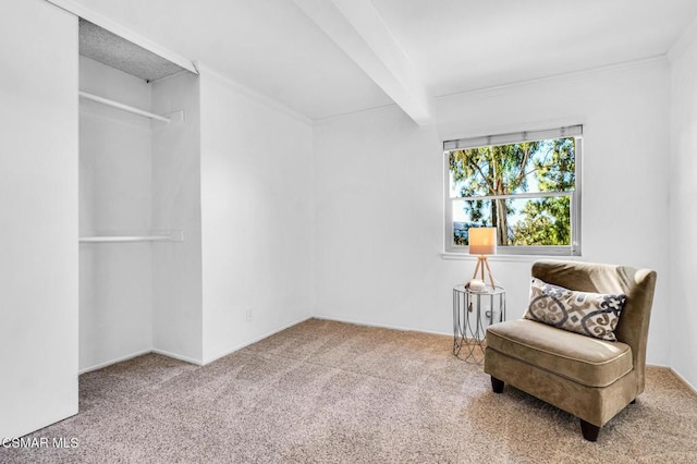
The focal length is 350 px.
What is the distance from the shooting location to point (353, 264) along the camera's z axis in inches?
165

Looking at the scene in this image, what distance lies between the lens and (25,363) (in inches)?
76.1

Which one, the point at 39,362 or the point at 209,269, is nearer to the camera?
the point at 39,362

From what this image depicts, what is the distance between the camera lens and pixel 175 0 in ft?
6.93

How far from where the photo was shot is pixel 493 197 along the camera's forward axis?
11.5ft

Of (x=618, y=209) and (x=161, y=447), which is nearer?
(x=161, y=447)

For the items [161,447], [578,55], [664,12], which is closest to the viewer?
[161,447]

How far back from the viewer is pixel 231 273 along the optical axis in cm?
327

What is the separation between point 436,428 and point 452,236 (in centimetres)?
210

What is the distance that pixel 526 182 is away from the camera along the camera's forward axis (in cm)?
339

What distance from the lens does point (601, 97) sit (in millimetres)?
3029

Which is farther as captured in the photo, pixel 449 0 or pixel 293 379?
pixel 293 379

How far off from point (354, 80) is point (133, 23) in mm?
1720

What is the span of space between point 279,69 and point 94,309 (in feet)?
8.19

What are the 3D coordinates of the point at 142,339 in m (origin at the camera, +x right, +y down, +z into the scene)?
(-1.86, 0.97, 3.20)

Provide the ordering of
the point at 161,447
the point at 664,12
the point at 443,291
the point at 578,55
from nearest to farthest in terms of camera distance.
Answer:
the point at 161,447, the point at 664,12, the point at 578,55, the point at 443,291

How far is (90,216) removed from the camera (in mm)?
2840

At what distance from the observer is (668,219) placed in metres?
2.84

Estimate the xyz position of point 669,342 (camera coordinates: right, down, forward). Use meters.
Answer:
(2.57, 0.89, 2.84)

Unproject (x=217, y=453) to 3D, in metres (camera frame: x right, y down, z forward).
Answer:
(-0.67, 1.12, 1.80)

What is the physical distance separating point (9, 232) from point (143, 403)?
1275mm

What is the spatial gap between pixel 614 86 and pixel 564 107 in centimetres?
38

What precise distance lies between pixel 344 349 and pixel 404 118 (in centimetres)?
247
